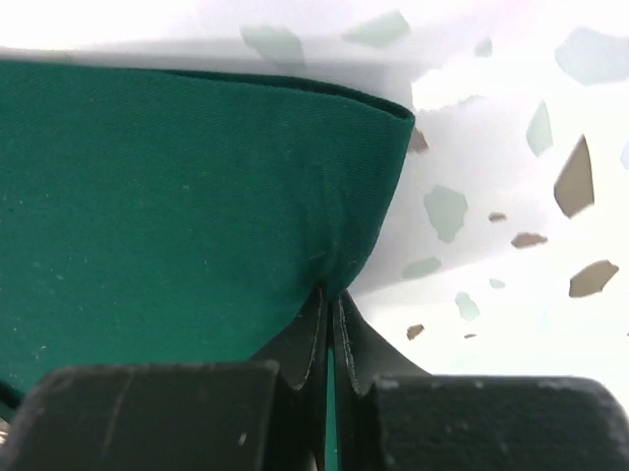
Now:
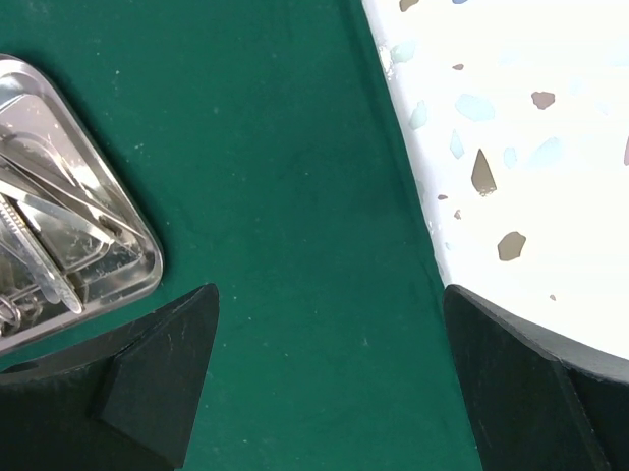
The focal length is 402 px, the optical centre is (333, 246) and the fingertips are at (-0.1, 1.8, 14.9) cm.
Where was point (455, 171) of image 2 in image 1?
[527, 176]
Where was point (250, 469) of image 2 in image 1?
out of view
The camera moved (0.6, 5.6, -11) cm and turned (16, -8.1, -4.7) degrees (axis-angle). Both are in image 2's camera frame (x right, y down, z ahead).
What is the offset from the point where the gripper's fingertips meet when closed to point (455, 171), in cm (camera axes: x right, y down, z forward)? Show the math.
Same point in image 1: (527, 176)
Lens distortion: small
Corrected for the turn = (527, 176) rotated by (-16, 8.1, 4.7) degrees = (603, 308)
Shift in x = 603 − 455 = 148 px
Pixels from centre = 603 − 333 = 270 px
Depth = (focal length × move right − pixels from centre × move ahead) / shift = (402 × 0.6 − 270 × (-11)) / 148 = (241.2 − (-2970)) / 148 = 3211.2 / 148 = 21.7 cm
Right of the camera = (x − centre x) × depth / focal length = (455 − 333) × 21.7 / 402 = 6.6 cm
Down from the camera = (y − centre y) × depth / focal length = (171 − 246) × 21.7 / 402 = -4.0 cm
Offset = (right, down, depth) − fingertips = (6.6, -4.0, 21.7) − (-0.1, 1.8, 14.9) = (6.7, -5.8, 6.8) cm
If I closed now, would that point be between the fingertips? no
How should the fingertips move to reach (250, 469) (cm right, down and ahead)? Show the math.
Same point in image 1: out of view, so can't triangulate
Depth by eye ≈ 34.1 cm
Right of the camera ≈ -7.1 cm
Down from the camera ≈ 19.2 cm
Offset = (right, down, depth) − fingertips = (-7.1, 19.2, 34.1) − (-0.1, 1.8, 14.9) = (-7.0, 17.4, 19.2) cm
If I closed now, would that point be between the fingertips? no
